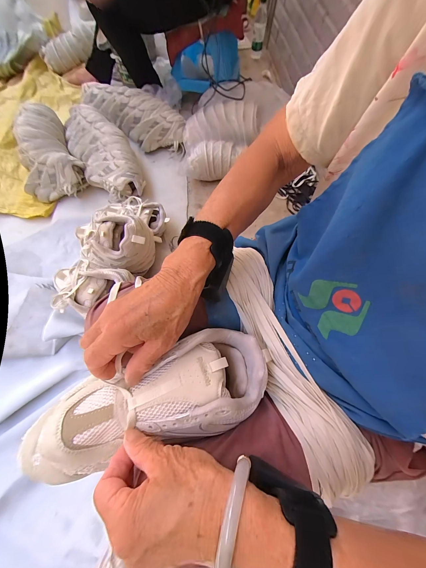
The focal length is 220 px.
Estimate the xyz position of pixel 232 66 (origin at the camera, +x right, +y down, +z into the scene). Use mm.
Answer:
(98, -1099, 1124)

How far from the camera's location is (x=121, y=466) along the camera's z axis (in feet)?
0.613

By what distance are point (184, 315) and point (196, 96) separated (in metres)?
1.380

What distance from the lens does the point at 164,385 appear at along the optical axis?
0.221 metres

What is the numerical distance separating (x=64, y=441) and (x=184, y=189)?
0.928m

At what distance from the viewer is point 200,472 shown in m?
0.160

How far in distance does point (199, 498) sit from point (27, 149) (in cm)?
118.4

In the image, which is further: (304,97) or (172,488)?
(304,97)

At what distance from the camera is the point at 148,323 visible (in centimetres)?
19.7

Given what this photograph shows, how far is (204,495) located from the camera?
0.489 feet

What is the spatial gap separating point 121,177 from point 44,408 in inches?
30.33

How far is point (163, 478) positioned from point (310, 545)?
10.0 cm

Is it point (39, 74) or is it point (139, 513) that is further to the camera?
point (39, 74)

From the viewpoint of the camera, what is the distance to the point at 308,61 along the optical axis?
0.991m

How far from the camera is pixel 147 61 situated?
105.7 cm

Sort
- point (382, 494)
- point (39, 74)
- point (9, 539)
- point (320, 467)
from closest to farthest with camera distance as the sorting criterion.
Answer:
point (320, 467), point (382, 494), point (9, 539), point (39, 74)

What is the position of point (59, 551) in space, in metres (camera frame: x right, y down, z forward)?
(-0.346, 0.603, 0.503)

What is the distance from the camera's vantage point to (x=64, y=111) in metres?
1.174

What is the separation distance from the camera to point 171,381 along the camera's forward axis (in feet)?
0.730

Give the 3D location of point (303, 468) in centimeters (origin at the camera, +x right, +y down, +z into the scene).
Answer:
(9.6, 19.4, 23.3)

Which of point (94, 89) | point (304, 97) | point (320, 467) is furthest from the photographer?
point (94, 89)

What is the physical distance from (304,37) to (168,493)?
62.64 inches

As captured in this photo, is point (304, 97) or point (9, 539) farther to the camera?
point (9, 539)
